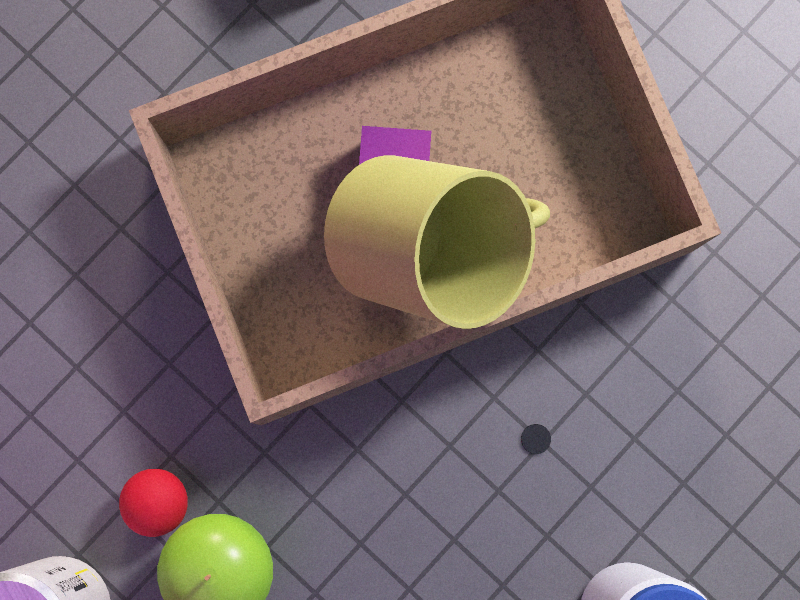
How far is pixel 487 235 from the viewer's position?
78.5cm

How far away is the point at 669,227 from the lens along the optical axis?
2.799 feet

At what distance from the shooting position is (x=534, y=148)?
86.1 cm

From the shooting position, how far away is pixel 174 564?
772 mm

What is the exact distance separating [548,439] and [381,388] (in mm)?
111

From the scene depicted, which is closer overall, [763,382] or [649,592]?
[649,592]

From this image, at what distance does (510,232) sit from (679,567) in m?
0.246

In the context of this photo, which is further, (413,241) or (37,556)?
(37,556)

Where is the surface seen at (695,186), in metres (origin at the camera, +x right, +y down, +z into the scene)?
(0.176, -0.068, 0.787)

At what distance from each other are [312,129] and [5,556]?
334mm

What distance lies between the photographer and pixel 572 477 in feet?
2.756

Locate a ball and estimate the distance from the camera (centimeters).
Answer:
(153, 502), 79.3 centimeters

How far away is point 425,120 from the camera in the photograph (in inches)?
33.94

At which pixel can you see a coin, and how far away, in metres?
[536, 439], 0.840 metres

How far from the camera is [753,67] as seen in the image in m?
0.873

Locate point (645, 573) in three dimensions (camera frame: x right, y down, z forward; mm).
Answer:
(141, 157, 756)

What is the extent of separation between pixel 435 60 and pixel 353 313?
176mm

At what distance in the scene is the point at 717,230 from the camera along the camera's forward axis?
30.86 inches
